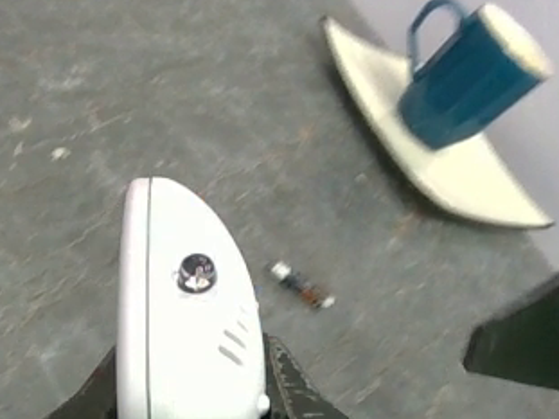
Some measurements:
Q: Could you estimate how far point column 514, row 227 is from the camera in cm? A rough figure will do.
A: 67 centimetres.
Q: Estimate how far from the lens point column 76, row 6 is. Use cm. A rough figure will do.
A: 45 centimetres.
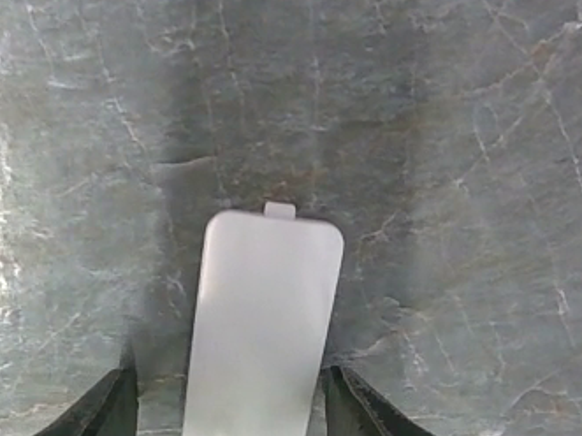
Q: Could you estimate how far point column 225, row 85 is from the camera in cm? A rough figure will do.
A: 13 centimetres.
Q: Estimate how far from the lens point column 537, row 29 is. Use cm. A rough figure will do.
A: 13 centimetres.
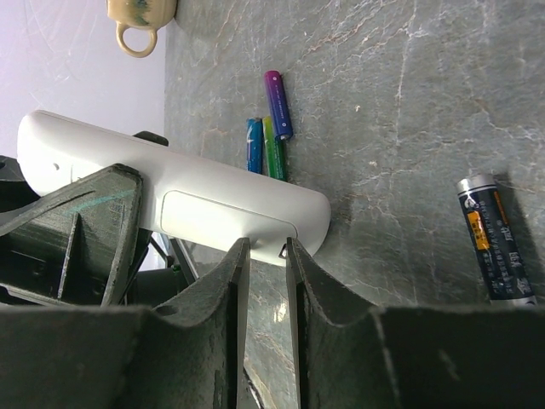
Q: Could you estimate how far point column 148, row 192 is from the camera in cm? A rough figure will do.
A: 14 centimetres.
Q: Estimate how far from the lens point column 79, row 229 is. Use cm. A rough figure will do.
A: 15 centimetres.
